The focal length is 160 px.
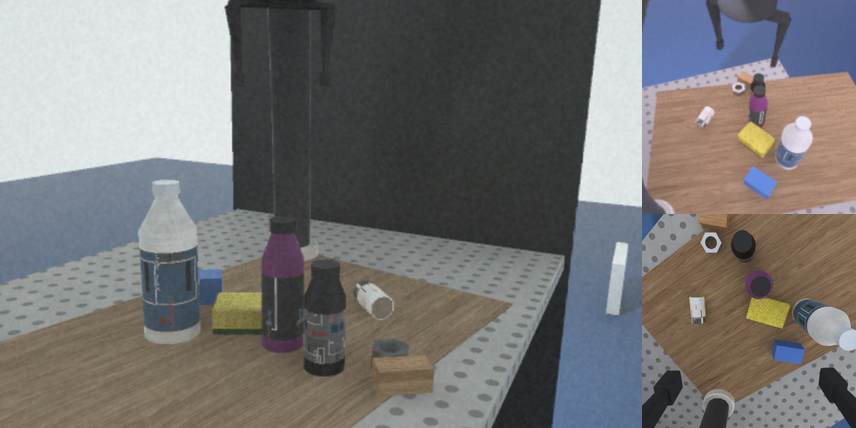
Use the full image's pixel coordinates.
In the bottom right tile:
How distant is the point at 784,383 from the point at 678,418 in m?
0.340

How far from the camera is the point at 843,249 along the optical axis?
0.353 metres

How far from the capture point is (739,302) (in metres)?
0.387

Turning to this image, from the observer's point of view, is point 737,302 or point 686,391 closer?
point 737,302

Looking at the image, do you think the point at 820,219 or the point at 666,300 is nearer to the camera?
the point at 820,219

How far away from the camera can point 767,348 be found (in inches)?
16.46

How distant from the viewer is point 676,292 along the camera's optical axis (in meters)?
0.382

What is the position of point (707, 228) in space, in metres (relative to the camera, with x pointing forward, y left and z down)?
(0.345, 0.090, -0.200)

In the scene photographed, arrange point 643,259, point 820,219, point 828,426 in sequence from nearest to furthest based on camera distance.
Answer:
point 820,219
point 643,259
point 828,426

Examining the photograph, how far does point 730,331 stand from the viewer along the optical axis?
407mm

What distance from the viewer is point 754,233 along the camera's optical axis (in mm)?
347

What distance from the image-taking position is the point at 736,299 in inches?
15.17

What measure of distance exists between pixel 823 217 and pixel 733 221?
0.623 feet

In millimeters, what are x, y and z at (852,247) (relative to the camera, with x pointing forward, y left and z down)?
(352, -228, -163)

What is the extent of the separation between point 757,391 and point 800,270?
0.344m

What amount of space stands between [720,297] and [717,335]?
0.097 metres

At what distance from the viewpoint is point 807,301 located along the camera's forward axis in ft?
1.151
